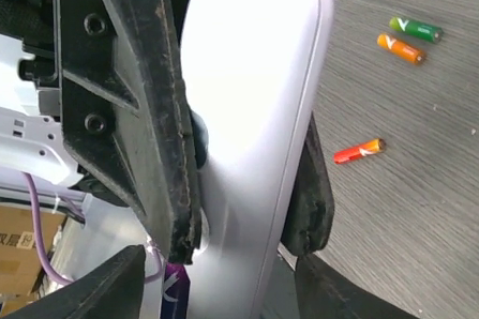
left/right shift for the orange battery at column 390, row 43: 128 mm right
TCP lateral offset to the blue battery at column 176, row 280: 11 mm left
the green battery at column 409, row 27 offset left or right of the gripper: 139 mm right
fingertips to the orange battery at column 390, row 43 along approach axis: 222 mm
fingers to the green battery at column 409, row 27 forward along the tool axis: 221 mm
